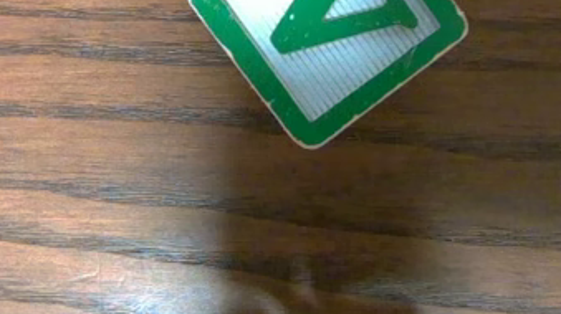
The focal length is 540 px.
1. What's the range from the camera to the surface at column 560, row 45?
10.4cm
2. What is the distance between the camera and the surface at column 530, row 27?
10.4cm
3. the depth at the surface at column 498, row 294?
10.8cm
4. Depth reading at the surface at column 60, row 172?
11.4cm
